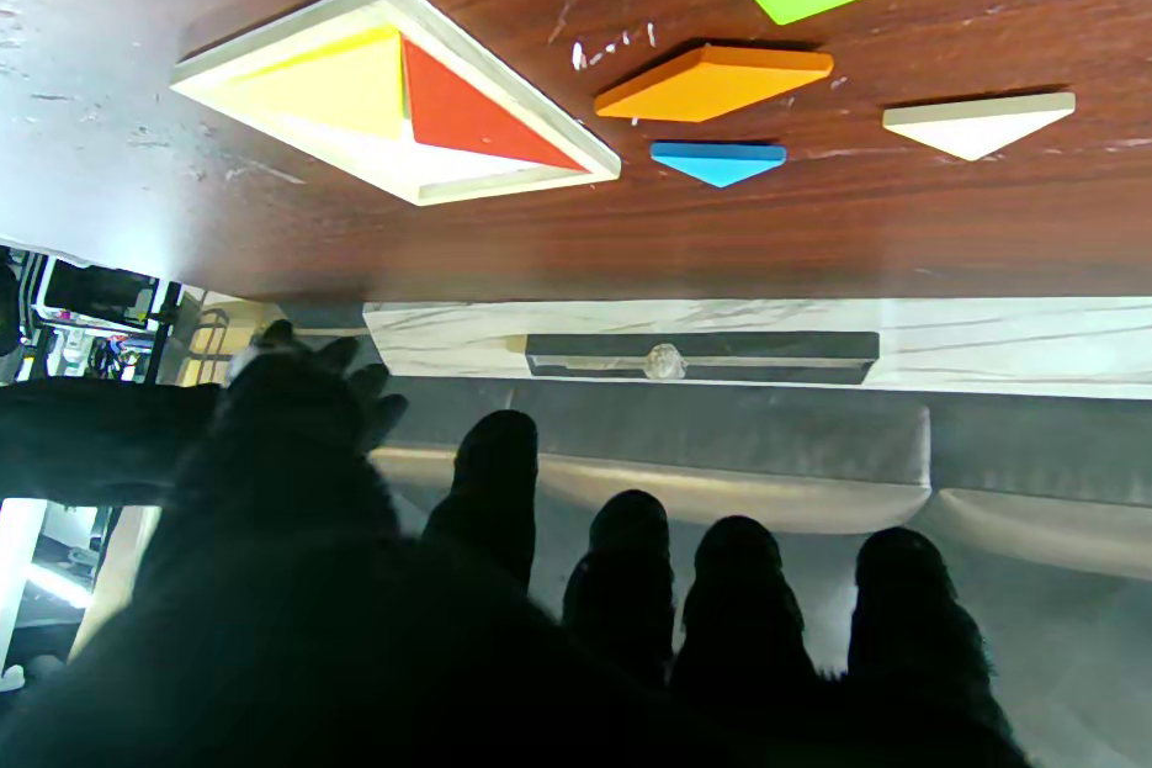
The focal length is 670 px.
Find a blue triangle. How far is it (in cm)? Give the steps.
Position in the image: (720, 164)
Edge pixels: (661, 163), (776, 167)
Span in the image = sqrt((776 - 661)^2 + (167 - 163)^2) = 115 px
Real span: about 5.4 cm
Depth = focal length * real span / span in the image = 670 * 5.4 / 115 = 31.5 cm
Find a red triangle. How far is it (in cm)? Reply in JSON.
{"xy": [462, 121], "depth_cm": 30.1}
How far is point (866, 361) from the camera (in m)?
0.587
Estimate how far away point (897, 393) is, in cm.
58.4
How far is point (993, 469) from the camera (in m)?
0.536
